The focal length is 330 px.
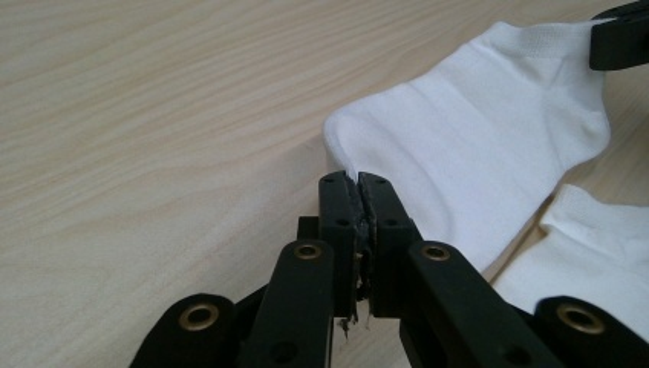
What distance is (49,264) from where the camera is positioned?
117 millimetres

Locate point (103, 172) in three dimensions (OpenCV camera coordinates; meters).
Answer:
(-0.093, -0.005, 0.139)

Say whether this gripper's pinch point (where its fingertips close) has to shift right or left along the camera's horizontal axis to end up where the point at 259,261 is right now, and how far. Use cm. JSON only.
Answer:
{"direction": "left", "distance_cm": 3.5}

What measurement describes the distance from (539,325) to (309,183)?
110 millimetres

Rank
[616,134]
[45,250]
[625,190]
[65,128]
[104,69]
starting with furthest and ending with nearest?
[616,134] > [625,190] > [104,69] > [65,128] > [45,250]

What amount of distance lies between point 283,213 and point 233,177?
0.029 m

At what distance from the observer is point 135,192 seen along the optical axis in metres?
0.137

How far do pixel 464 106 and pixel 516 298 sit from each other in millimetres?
97

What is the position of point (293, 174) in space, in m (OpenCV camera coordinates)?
(-0.015, -0.005, 0.156)

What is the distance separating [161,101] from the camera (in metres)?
0.164

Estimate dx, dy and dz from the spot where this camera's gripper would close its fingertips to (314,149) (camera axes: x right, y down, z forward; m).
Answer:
(-0.015, -0.025, 0.053)

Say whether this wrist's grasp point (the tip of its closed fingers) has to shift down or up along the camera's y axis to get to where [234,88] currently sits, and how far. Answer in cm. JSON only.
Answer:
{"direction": "up", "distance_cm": 5.9}

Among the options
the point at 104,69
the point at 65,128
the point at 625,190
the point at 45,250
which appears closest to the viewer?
the point at 45,250

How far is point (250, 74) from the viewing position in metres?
0.186

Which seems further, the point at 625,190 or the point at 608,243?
the point at 625,190

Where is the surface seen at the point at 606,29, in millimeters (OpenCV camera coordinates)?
(133, -73, 156)

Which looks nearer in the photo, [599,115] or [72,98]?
[72,98]

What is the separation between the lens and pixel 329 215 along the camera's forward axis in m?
0.085

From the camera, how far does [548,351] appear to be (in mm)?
48

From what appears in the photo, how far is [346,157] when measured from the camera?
126 millimetres

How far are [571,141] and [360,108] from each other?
0.119 meters

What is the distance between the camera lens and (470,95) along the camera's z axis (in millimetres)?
177

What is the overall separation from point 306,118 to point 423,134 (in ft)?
0.197

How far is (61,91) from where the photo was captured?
0.514 feet

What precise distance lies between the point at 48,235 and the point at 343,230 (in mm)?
115

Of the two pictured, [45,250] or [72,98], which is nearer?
[45,250]

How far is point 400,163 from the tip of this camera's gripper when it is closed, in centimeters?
3.7
